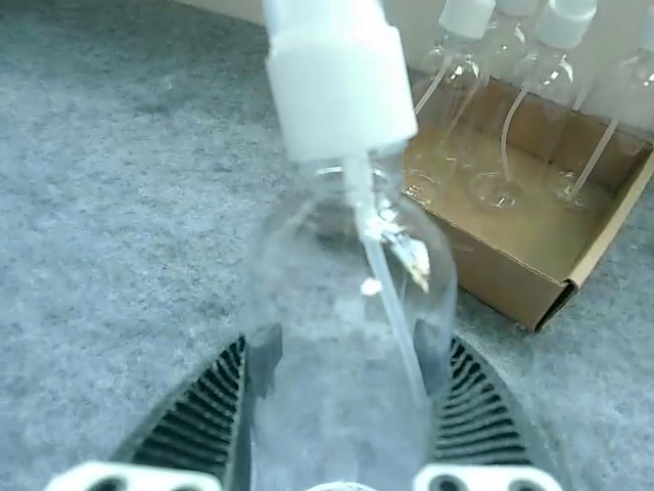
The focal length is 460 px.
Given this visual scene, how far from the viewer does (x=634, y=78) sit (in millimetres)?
250

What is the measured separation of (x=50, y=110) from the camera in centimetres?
33.5

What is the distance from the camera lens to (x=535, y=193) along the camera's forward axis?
30.9 cm

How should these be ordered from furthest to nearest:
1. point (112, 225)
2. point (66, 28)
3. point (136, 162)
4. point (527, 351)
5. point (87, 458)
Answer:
point (66, 28) > point (136, 162) > point (112, 225) > point (527, 351) > point (87, 458)

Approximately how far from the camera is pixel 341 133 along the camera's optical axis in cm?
8.9

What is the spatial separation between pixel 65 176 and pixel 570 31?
0.293m

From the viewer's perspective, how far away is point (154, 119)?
0.338 meters

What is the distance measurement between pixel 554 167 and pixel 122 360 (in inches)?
11.62

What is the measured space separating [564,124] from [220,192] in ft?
0.756

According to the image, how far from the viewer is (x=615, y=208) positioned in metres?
0.259

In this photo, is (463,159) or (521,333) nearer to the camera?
(521,333)

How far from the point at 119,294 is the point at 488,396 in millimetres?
193

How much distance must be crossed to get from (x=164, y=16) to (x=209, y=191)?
0.919ft

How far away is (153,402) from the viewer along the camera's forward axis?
0.193 metres

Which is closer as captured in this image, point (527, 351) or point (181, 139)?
point (527, 351)

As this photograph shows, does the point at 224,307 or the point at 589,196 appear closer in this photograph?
the point at 224,307

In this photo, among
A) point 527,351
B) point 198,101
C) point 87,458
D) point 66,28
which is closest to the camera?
point 87,458

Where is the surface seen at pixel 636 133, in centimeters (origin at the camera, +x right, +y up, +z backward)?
(18.2, 6.8, -28.2)

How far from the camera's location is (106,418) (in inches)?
7.38

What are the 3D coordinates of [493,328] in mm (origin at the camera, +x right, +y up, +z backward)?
(78, -42, -232)

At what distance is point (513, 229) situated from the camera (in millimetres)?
284

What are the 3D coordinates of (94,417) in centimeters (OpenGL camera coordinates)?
(-9.8, -7.0, -18.7)

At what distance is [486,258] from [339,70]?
157 millimetres
